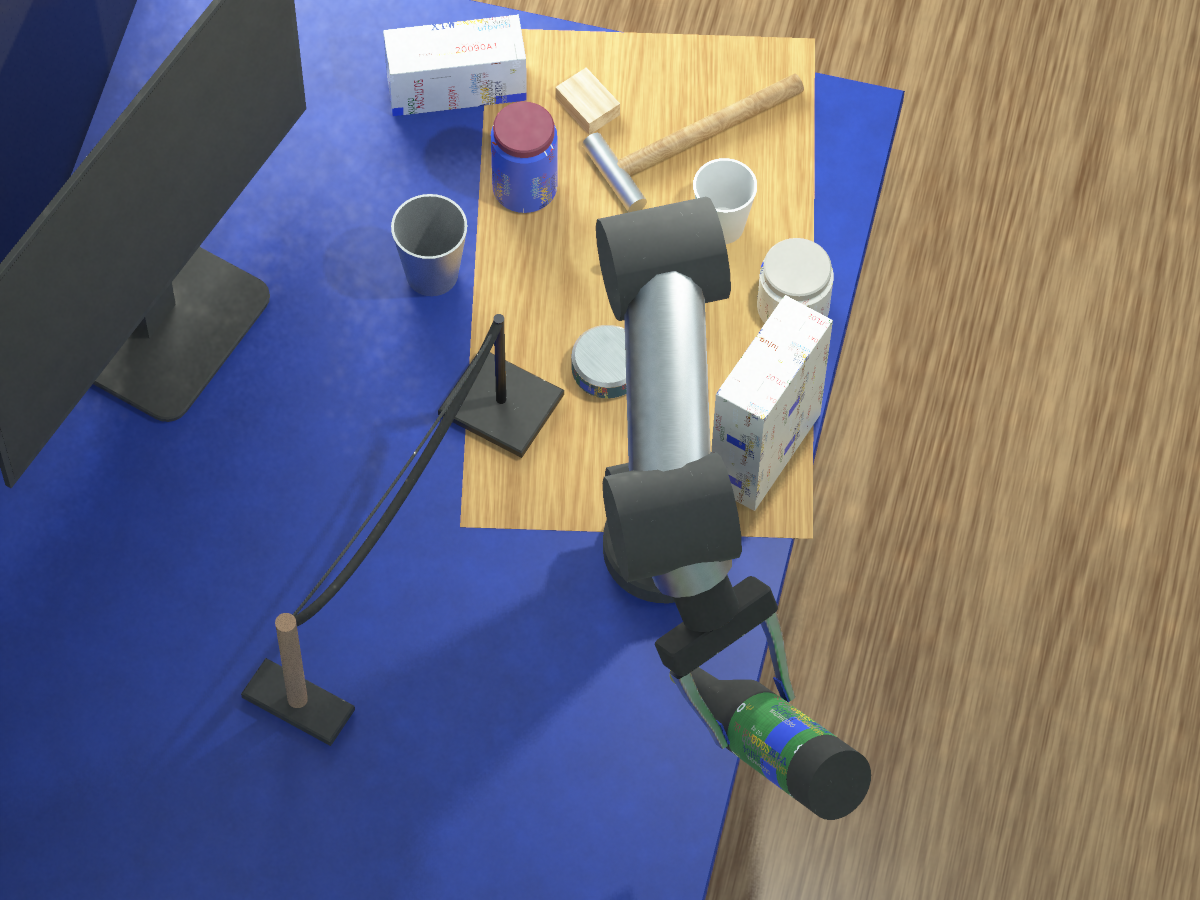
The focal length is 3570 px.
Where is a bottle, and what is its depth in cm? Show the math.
Pixel: (787, 745)
Edges: (753, 768), (797, 709)
Apparent size = sqrt((797 - 753)**2 + (768 - 709)**2) = 74 px
Physical size ~ 7.5 cm
Depth = focal length * physical size / apparent size = 3570 * 7.5 / 74 = 361.8 cm
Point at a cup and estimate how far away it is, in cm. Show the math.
Pixel: (727, 193)
Edges: (708, 162), (746, 219)
Apparent size = sqrt((746 - 708)**2 + (219 - 162)**2) = 69 px
Physical size ~ 8.6 cm
Depth = focal length * physical size / apparent size = 3570 * 8.6 / 69 = 445.0 cm
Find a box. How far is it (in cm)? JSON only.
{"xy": [773, 394], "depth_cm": 395.0}
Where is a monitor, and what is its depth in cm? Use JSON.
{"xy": [142, 233], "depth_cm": 402.1}
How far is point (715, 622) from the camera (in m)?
3.58
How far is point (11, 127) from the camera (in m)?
4.05
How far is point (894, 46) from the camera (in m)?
5.24
